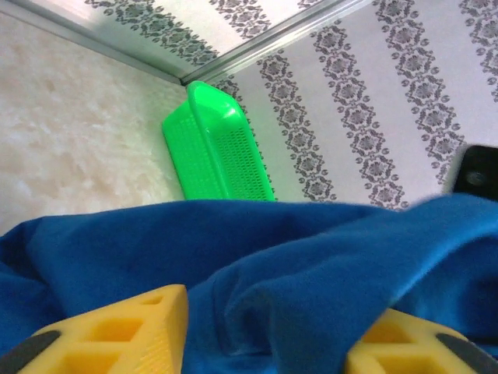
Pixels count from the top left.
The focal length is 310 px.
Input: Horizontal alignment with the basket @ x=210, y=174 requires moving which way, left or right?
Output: Left
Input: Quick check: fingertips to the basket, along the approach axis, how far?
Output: 40.8cm
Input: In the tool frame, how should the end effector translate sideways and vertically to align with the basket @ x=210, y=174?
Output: 6.0cm left, 13.4cm down
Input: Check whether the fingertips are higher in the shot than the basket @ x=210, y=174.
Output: No
